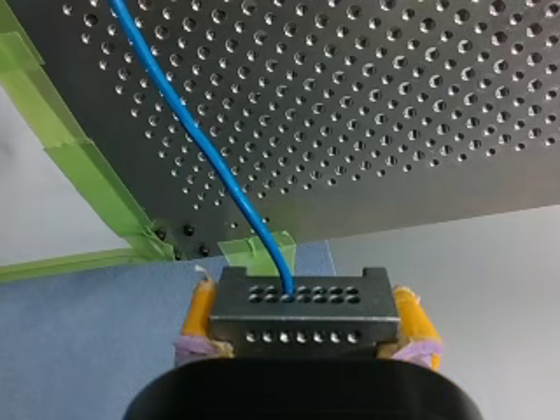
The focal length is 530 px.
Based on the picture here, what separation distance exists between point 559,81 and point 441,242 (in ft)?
1.666

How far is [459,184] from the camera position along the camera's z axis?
40.9 centimetres

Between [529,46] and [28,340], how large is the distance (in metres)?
0.654

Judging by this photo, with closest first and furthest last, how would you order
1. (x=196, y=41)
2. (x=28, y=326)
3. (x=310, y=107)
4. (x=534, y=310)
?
(x=196, y=41)
(x=310, y=107)
(x=28, y=326)
(x=534, y=310)

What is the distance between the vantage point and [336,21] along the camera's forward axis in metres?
0.324

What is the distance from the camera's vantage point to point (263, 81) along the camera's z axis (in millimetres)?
364

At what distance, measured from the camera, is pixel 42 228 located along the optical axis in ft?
1.660

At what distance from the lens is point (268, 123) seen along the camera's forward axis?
386 millimetres

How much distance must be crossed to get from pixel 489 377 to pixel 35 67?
0.709 metres

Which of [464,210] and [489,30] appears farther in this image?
[464,210]

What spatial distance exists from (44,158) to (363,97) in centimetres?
26.0

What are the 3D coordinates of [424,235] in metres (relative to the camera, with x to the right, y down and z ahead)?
(0.228, 0.040, 0.824)

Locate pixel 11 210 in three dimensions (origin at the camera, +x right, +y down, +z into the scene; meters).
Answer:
(-0.244, 0.001, 0.490)

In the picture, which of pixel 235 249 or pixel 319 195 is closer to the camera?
pixel 319 195

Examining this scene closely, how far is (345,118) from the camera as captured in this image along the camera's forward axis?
37.4cm

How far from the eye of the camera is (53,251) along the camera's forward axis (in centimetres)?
53.5

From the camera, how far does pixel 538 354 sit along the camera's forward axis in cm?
76.0
